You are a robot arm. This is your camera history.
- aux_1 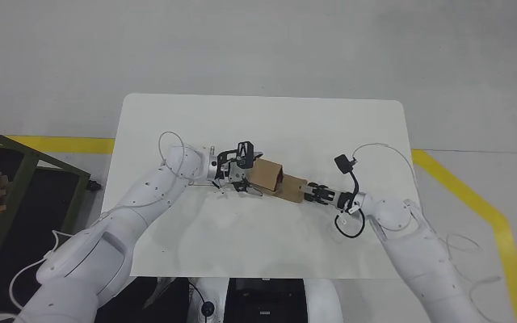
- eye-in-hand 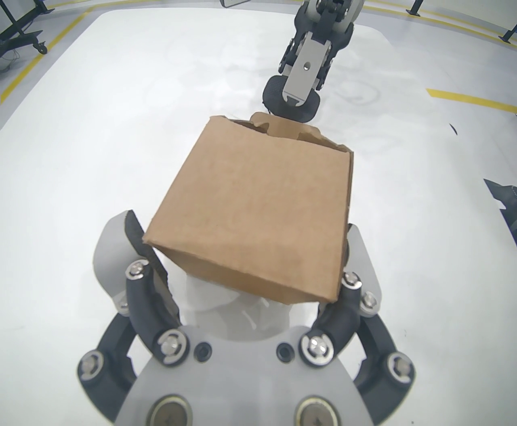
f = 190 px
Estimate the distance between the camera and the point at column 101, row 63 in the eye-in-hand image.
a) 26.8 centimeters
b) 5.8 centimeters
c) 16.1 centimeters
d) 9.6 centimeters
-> a
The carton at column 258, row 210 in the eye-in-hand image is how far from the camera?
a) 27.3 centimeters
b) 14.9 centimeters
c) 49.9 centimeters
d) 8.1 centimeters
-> d
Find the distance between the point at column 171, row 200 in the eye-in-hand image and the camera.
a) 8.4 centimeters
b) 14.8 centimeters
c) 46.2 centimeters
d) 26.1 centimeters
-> a
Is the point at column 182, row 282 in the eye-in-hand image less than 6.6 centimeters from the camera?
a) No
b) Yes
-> a
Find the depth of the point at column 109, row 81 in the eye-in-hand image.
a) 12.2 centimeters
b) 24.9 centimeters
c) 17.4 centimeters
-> b
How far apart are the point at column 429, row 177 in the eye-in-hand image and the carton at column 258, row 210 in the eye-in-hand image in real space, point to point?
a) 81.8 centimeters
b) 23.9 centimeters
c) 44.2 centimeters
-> b
